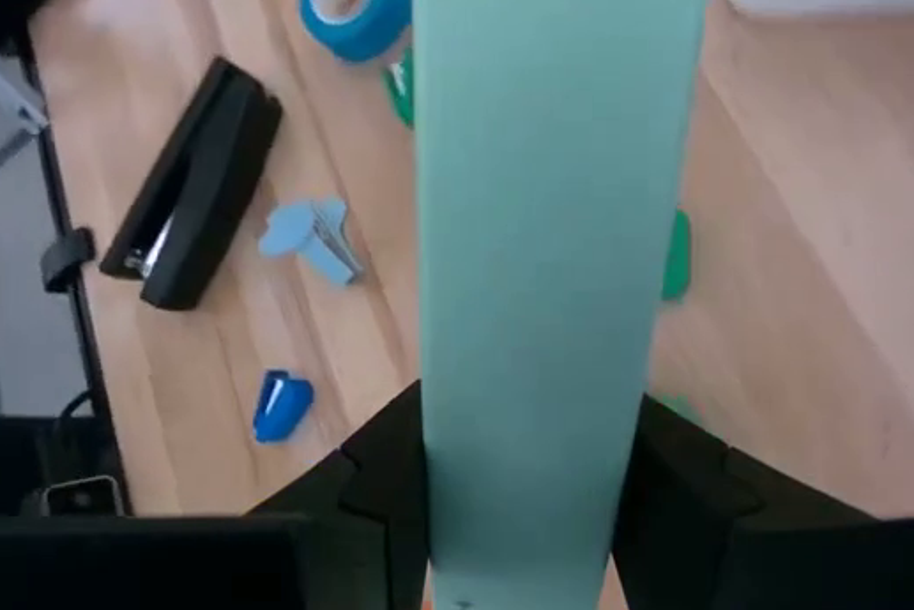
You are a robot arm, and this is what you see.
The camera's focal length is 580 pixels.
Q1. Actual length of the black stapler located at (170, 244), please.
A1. Approximately 0.146 metres

